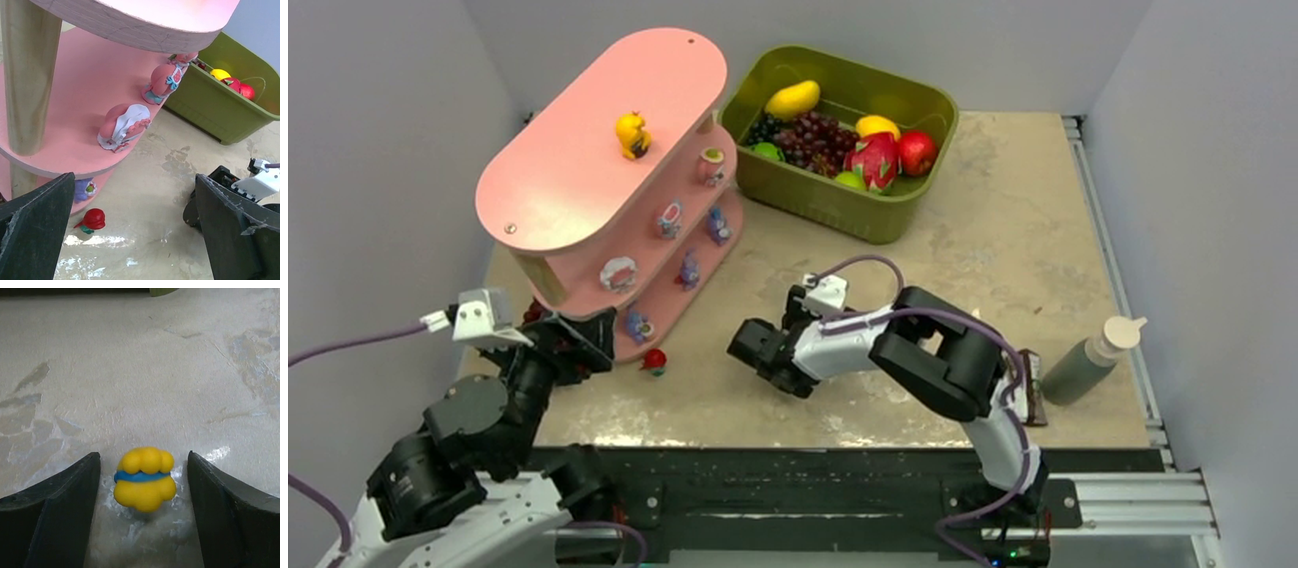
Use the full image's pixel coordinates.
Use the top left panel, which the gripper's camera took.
How wide is the red toy at (x=93, y=219), for grasping purposes?
Answer:
1.3 inches
